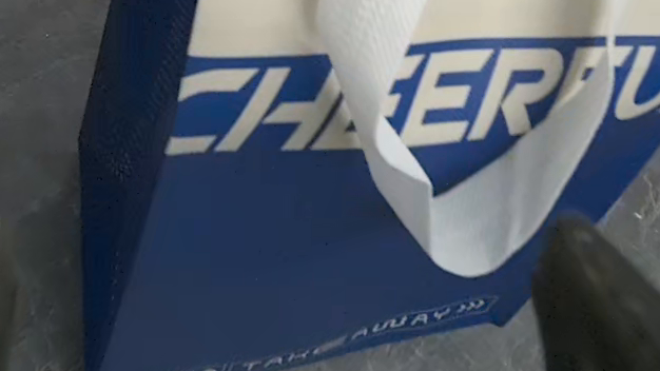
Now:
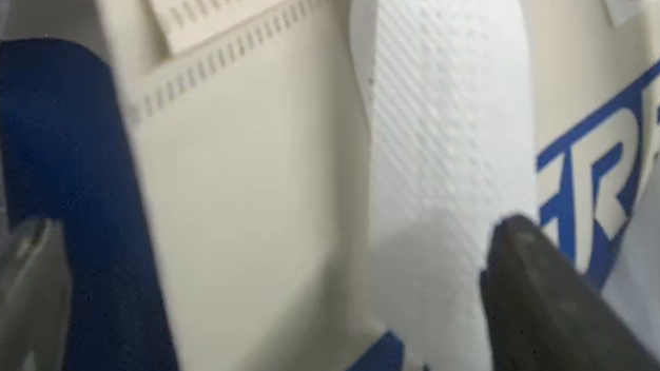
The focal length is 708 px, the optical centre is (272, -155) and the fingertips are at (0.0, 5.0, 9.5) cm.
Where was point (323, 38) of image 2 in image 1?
out of view
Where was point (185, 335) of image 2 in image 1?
out of view
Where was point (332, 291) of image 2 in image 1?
[296, 5]
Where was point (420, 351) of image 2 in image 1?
[339, 80]
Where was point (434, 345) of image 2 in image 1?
[350, 82]
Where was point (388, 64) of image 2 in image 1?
out of view
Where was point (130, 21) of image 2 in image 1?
out of view
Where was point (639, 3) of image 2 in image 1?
out of view
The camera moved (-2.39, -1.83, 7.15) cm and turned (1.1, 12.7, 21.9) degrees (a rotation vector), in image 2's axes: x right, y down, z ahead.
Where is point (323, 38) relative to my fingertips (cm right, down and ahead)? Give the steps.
In image 1: out of view, so can't triangulate
Depth by eye ≈ 11.1 cm
Right of the camera ≈ 0.8 cm
Down from the camera ≈ 2.8 cm
Offset = (right, down, depth) − fingertips = (0.8, 2.8, 11.1) − (0.0, 5.0, 9.5) = (0.8, -2.2, 1.6) cm
If I closed now, would that point be between the fingertips? no
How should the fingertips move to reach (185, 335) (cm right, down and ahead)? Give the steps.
In image 1: out of view, so can't triangulate
Depth by eye ≈ 9.4 cm
Right of the camera ≈ -1.2 cm
Down from the camera ≈ 6.1 cm
Offset = (right, down, depth) − fingertips = (-1.2, 6.1, 9.4) − (0.0, 5.0, 9.5) = (-1.2, 1.1, -0.1) cm
If I closed now, would that point be between the fingertips? yes
